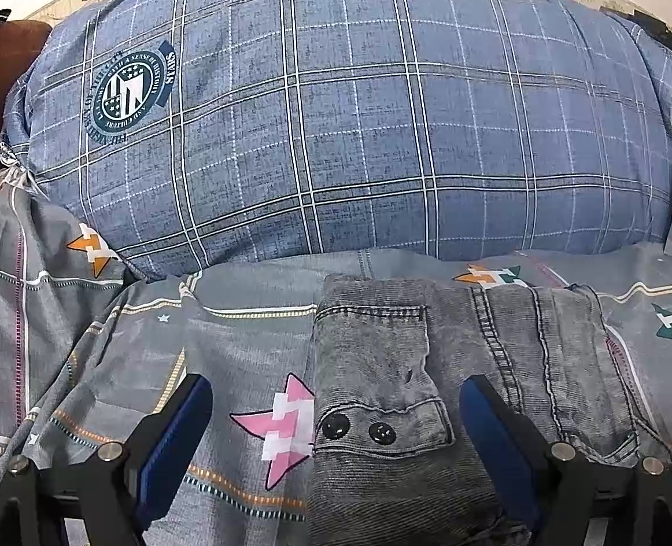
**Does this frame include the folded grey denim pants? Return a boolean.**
True

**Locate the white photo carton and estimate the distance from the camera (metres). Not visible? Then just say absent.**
absent

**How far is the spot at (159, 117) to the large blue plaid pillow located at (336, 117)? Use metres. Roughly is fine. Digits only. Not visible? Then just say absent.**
0.21

